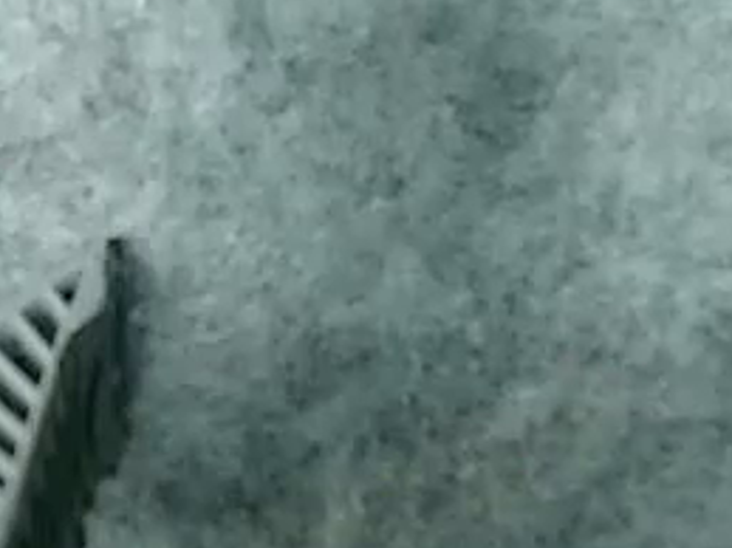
Operator: Need to know the nearer one: the point at column 148, row 173 or the point at column 634, row 411.
Robot: The nearer one is the point at column 148, row 173.
Operator: I'd like the distance from the camera to the point at column 609, row 317. In cm, please. No need to be exact.
Robot: Estimated at 15cm.
Operator: What's the 3D distance the point at column 512, row 247 to the point at column 710, row 55 (cm)? No need to be exact.
Robot: Looks like 3cm.
Operator: Give me the direct distance from the point at column 609, row 317 to the point at column 425, row 278. In cm, please. No need to be exact.
Robot: Looks like 2cm.
Operator: Need depth of the point at column 512, row 247 from the camera. In cm, please. No need to be exact.
Robot: Close to 14cm.
Operator: What distance separates the point at column 634, row 411 from the point at column 224, row 128 (cm)? No need to be exact.
Robot: That's roughly 6cm.
